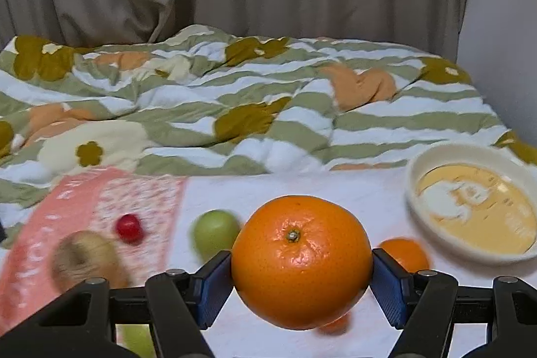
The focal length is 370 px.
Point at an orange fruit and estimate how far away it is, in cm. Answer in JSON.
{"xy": [302, 254], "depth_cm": 12.6}
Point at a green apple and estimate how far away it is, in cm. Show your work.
Location: (214, 232)
Opposite edges: (192, 244), (237, 220)
Size in the image = √((237 - 192)² + (244 - 220)²) = 51 px
Real size ≈ 4.8 cm
Depth = focal length × real size / size in the image = 370 × 4.8 / 51 = 34.8 cm
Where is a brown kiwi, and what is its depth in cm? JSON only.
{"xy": [83, 254], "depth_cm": 27.7}
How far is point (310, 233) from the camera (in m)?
0.131
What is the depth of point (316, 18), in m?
1.425
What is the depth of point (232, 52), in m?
1.179
